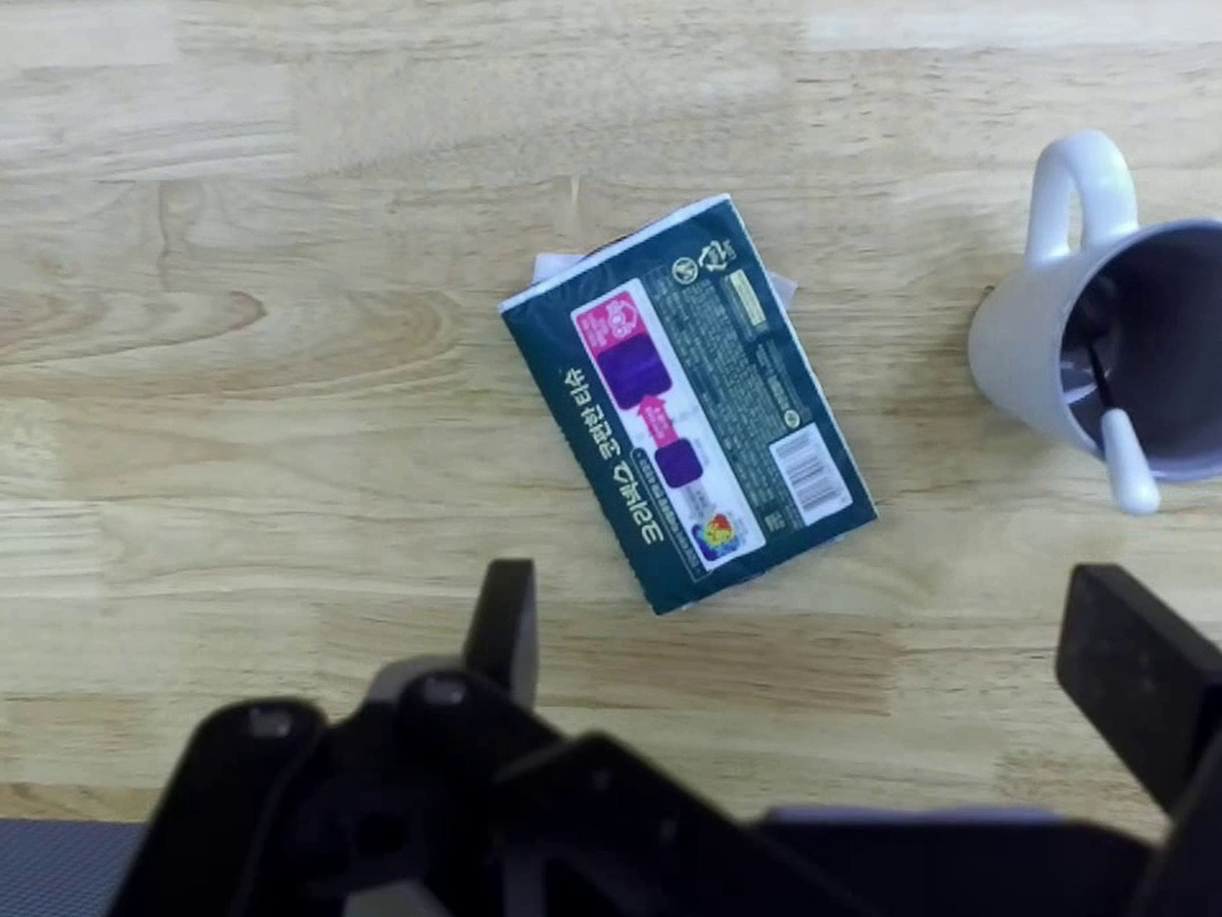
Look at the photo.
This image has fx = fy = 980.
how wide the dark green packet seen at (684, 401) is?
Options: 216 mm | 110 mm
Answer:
110 mm
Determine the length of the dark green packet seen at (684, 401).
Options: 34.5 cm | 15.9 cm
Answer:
15.9 cm
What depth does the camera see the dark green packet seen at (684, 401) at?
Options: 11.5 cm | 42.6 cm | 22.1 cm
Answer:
42.6 cm
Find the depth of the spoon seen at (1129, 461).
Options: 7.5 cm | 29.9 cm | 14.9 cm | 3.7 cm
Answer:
29.9 cm
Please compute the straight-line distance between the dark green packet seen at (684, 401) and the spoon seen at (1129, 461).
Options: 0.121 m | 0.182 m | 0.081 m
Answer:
0.182 m
